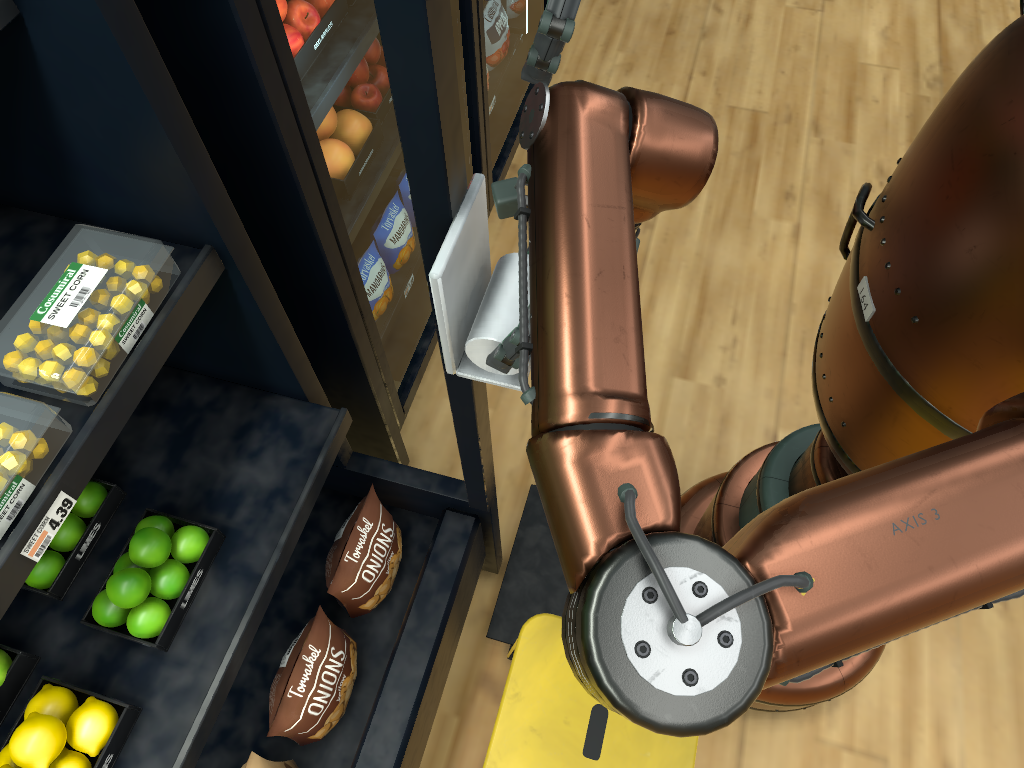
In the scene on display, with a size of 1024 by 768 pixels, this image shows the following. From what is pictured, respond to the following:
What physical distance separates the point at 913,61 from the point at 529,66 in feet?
9.186

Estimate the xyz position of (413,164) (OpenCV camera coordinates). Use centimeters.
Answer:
(-8.7, -19.5, 62.8)

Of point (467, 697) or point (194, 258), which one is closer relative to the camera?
point (194, 258)

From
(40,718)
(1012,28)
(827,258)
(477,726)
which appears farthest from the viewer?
(827,258)

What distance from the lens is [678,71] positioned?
2722 mm

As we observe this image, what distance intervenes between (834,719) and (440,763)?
2.850 ft

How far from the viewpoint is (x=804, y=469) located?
1.117 meters

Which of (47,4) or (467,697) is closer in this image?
(47,4)

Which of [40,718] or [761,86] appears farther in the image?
[761,86]

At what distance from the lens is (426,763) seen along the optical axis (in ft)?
5.011

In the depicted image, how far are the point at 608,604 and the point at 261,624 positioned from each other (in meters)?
1.218

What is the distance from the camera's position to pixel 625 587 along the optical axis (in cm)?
36.6

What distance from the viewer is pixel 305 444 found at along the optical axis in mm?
1124

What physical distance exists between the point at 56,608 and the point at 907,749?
5.427ft

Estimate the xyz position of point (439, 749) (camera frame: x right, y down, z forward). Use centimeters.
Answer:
(-15.8, 79.6, 154.1)

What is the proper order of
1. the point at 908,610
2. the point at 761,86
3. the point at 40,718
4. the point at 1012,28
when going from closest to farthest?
the point at 908,610 < the point at 1012,28 < the point at 40,718 < the point at 761,86

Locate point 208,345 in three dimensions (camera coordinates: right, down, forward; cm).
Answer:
(-46.9, -5.9, 109.3)

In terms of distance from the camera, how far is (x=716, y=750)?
1531 millimetres

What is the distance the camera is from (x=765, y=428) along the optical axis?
1.928 metres

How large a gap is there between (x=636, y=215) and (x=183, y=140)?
18.95 inches

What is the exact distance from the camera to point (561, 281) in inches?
17.34

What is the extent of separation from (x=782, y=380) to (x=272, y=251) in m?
1.449

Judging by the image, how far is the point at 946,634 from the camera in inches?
64.78
